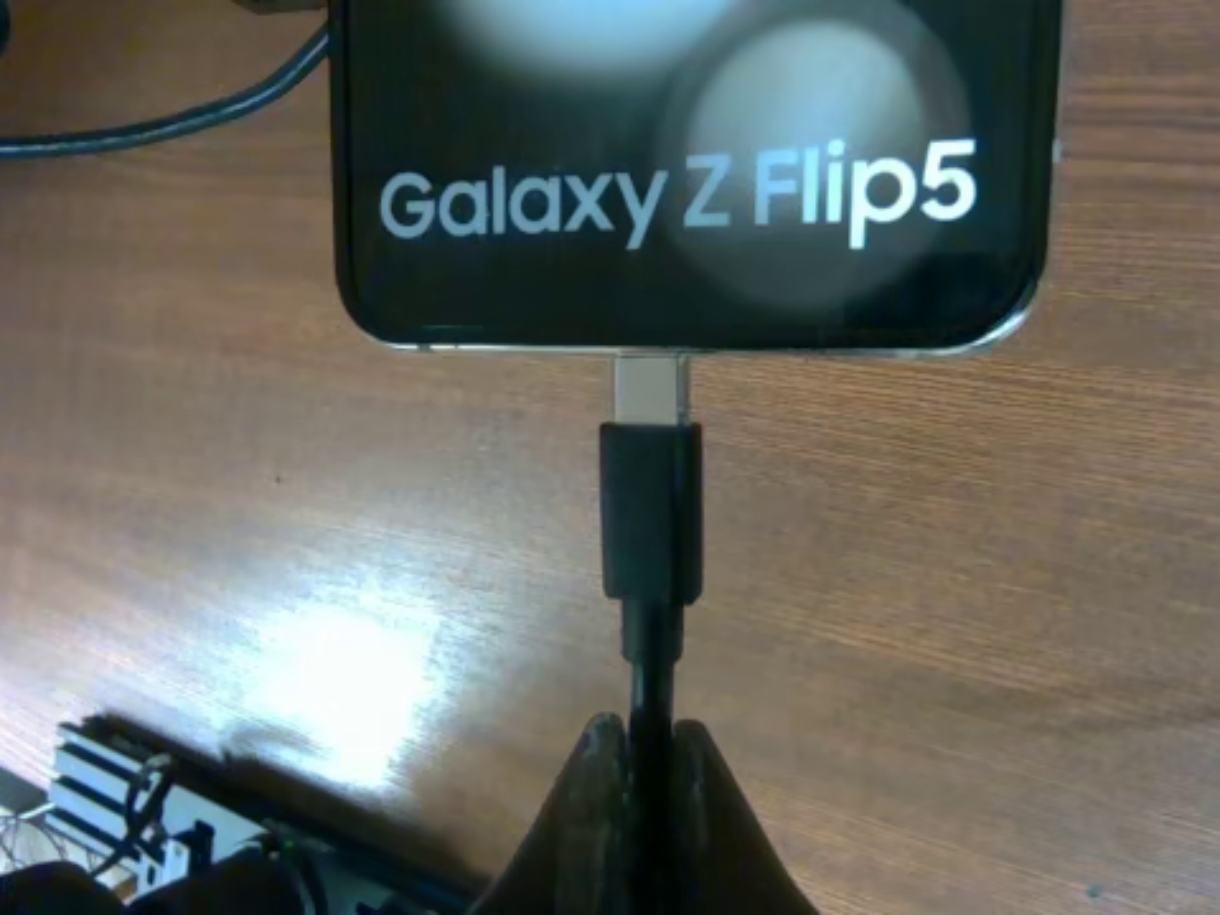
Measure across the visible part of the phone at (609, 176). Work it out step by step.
True span ~ 7.0 cm
Endpoints: (336, 176), (1050, 176)
Span in the image = 1050 - 336 = 714 px
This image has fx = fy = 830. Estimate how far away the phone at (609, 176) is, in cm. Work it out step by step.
Distance from the camera = focal length * true span / span in the image = 830 * 7.0 / 714 = 8.1 cm
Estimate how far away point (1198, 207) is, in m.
0.265
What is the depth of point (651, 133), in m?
0.077
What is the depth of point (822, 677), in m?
0.311
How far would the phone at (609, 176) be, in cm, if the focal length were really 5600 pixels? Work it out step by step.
Distance from the camera = focal length * true span / span in the image = 5600 * 7.0 / 714 = 54.9 cm
